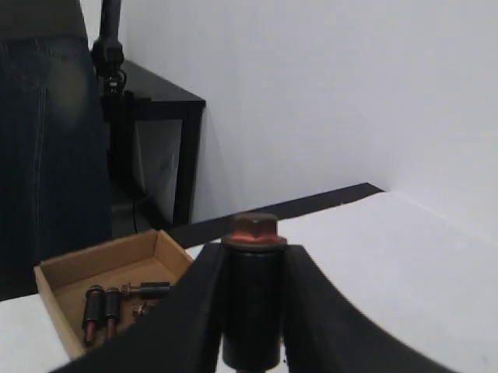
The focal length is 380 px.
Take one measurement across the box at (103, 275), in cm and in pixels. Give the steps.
Actual size ≈ 16.5 cm
Endpoints: (50, 317), (161, 231)
Size in the image = √((161 − 50)² + (317 − 231)²) = 140 px
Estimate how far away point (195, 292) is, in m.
0.086
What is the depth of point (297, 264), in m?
0.100
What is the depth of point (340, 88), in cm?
92.8
